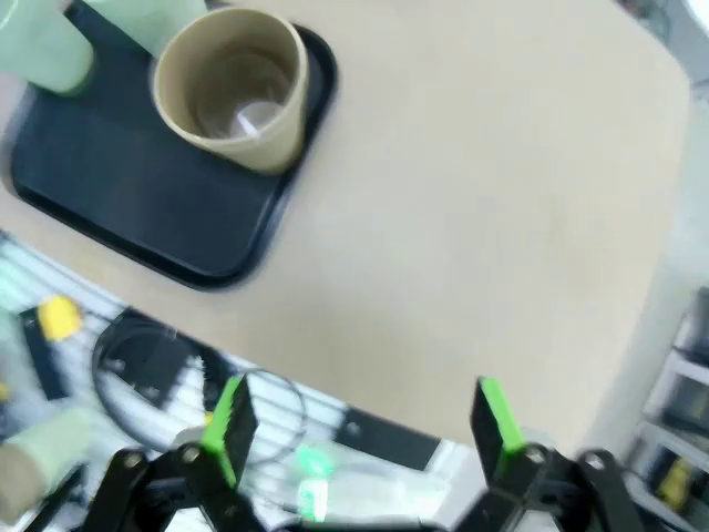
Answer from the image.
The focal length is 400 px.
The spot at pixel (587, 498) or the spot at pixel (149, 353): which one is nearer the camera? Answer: the spot at pixel (587, 498)
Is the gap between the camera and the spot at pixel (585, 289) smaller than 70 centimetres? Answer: yep
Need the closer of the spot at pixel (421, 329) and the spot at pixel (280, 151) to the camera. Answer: the spot at pixel (280, 151)
